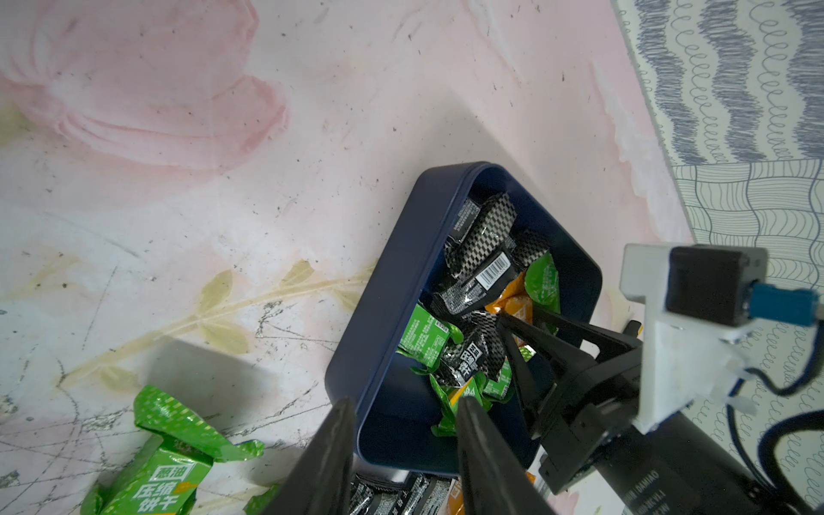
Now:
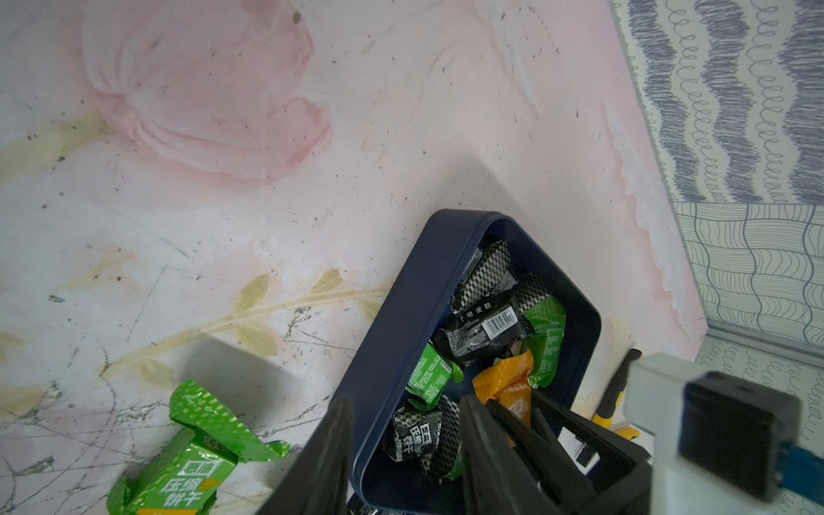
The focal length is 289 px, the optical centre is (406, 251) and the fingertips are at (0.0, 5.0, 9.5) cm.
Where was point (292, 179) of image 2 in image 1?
[248, 167]
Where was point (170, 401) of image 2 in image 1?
[134, 407]
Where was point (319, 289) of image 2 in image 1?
[289, 282]
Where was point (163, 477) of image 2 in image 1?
[133, 484]
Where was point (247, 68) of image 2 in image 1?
[184, 47]
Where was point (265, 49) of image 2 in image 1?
[203, 25]
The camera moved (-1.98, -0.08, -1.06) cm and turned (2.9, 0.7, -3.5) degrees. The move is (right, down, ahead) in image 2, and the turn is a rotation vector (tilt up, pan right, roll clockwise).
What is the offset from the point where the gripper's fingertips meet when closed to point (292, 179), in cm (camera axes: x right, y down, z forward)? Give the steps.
Same point in image 1: (248, 167)
Lens distortion: small
Corrected for the turn = (248, 167) rotated by (-2.9, -0.7, 3.5) degrees = (251, 173)
Parallax in x = 251 − 292 = -41 px
Pixels from centre = 251 − 406 = -155 px
Depth = (focal length × move right − pixels from centre × move ahead) / parallax = (289 × (-1.98) − (-155) × (-1.06)) / (-41) = (-572.22 − 164.3) / (-41) = -736.52 / (-41) = 18.0 cm
Right of the camera ≈ -7.1 cm
Down from the camera ≈ -4.2 cm
From the fingertips = (right, down, depth) − fingertips = (-7.1, -4.2, 18.0) − (0.0, 5.0, 9.5) = (-7.1, -9.2, 8.5) cm
Between the fingers? no
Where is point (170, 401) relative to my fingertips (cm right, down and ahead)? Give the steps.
Same point in image 1: (134, 407)
Lens distortion: small
Corrected for the turn = (134, 407) rotated by (-2.9, -0.7, 3.5) degrees = (110, 411)
Parallax in x = 110 − 170 = -60 px
Pixels from centre = 110 − 406 = -296 px
Depth = (focal length × move right − pixels from centre × move ahead) / parallax = (289 × (-1.98) − (-296) × (-1.06)) / (-60) = (-572.22 − 313.76) / (-60) = -885.98 / (-60) = 14.8 cm
Right of the camera ≈ -12.1 cm
Down from the camera ≈ 7.2 cm
From the fingertips = (right, down, depth) − fingertips = (-12.1, 7.2, 14.8) − (0.0, 5.0, 9.5) = (-12.1, 2.2, 5.3) cm
Between the fingers? no
